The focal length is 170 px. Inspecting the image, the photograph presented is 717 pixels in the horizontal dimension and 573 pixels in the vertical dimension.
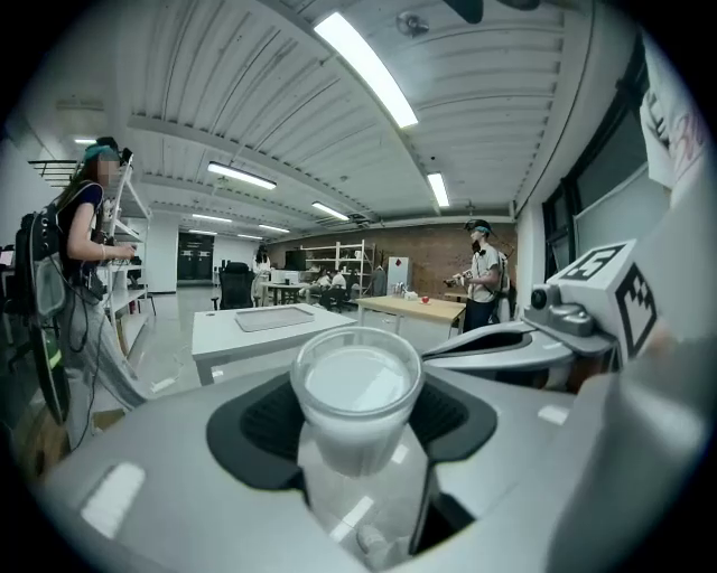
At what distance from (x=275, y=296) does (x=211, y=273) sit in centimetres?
375.9

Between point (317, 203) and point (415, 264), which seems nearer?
point (317, 203)

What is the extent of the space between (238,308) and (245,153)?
2.188 metres

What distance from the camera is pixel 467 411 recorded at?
5.9 centimetres

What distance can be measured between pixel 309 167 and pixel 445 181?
2340mm

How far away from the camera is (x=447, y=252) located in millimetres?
3772

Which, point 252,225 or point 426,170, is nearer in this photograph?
point 426,170

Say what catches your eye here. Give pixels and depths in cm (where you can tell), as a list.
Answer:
- cup [356, 386]
- tray [273, 319]: 76.6 cm

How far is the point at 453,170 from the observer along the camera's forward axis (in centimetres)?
214.0

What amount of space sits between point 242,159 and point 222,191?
1.802 metres

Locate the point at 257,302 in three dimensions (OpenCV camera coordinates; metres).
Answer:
(-1.328, 0.225, 2.015)

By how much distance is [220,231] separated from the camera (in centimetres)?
443.9

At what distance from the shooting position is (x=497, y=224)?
3085mm

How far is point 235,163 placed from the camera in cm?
206.1

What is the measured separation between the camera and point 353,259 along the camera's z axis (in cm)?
464.3

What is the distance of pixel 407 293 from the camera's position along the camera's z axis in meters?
1.905

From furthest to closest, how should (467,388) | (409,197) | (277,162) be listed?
(409,197) > (277,162) > (467,388)

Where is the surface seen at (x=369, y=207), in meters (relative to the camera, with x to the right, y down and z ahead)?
(0.269, -2.000, 4.083)
